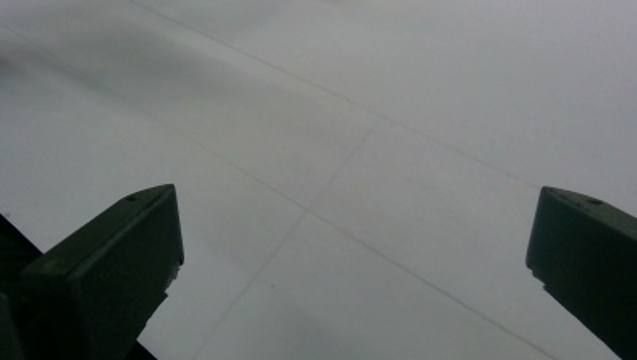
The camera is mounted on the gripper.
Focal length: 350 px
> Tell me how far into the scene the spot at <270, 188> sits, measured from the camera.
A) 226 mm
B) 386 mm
A) 226 mm
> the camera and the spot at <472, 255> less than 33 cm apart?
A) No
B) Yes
B) Yes
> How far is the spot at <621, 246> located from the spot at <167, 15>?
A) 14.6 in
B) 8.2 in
A) 14.6 in
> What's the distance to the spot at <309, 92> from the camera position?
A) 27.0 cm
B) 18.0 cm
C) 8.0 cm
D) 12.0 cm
A) 27.0 cm
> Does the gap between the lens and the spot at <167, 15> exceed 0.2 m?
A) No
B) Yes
B) Yes
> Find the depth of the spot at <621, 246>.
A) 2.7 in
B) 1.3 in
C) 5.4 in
A) 2.7 in
